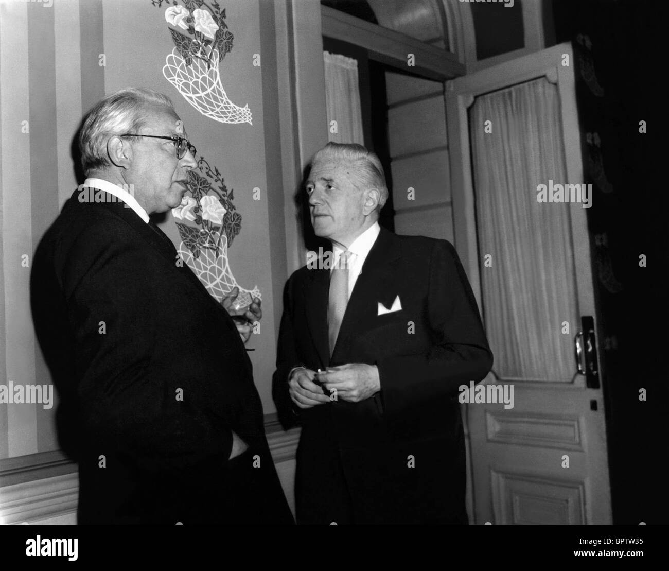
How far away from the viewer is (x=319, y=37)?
7.66 feet

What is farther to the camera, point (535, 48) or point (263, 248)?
point (535, 48)

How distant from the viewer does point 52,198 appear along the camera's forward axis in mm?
1585

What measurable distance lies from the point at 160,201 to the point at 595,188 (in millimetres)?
2034

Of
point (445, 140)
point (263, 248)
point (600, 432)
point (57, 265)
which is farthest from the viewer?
point (445, 140)

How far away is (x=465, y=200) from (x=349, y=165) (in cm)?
138

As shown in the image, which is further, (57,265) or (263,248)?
(263,248)

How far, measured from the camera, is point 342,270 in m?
1.89

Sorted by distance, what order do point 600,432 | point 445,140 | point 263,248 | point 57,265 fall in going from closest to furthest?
point 57,265, point 263,248, point 600,432, point 445,140

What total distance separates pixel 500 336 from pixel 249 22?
6.16ft

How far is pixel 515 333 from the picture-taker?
2967 mm

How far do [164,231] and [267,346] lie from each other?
0.54 meters

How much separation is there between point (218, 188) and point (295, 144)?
15.4 inches

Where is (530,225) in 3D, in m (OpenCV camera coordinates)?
(0.95, -0.29, 2.91)

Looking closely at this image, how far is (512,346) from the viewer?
2.97m

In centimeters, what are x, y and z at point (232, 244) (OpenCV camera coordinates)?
(-34, -14, 203)

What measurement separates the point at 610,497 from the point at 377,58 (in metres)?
2.25

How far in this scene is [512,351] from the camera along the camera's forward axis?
297 centimetres

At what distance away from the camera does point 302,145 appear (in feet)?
7.28

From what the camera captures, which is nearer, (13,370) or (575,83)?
(13,370)

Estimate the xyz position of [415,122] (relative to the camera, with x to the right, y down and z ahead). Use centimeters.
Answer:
(47, -95, 347)

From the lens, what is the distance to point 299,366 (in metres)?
1.88

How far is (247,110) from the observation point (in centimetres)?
212
